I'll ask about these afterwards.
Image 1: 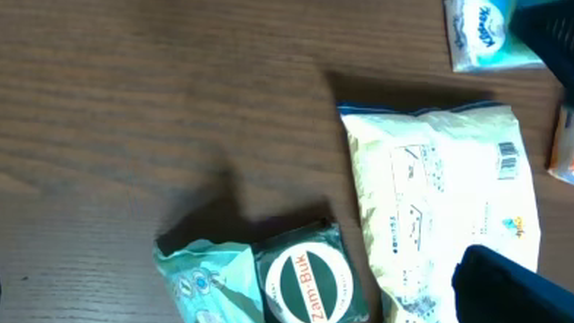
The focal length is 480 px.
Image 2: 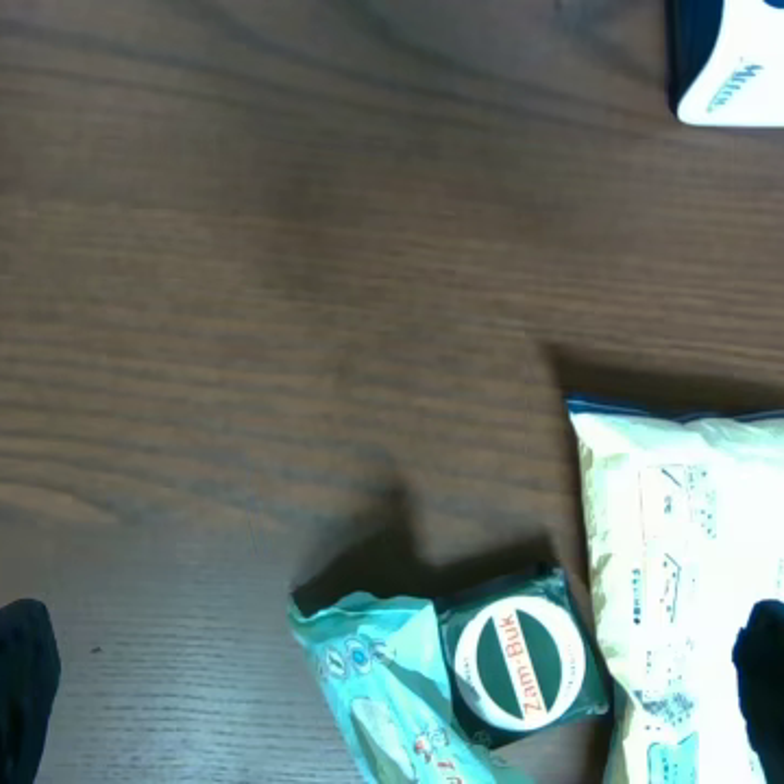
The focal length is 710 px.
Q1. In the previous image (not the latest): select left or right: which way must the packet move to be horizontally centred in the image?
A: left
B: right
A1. A

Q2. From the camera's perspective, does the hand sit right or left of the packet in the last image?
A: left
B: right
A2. A

